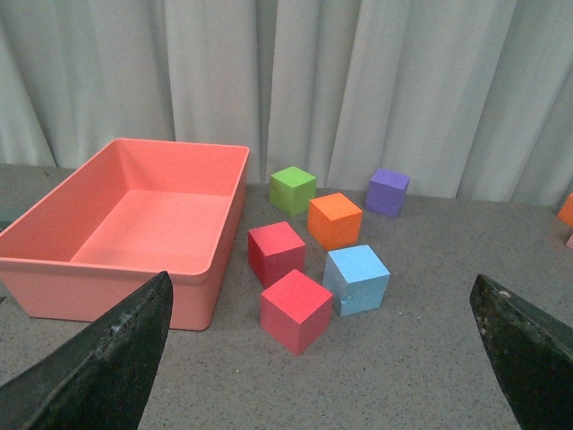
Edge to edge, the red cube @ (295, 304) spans 83mm.
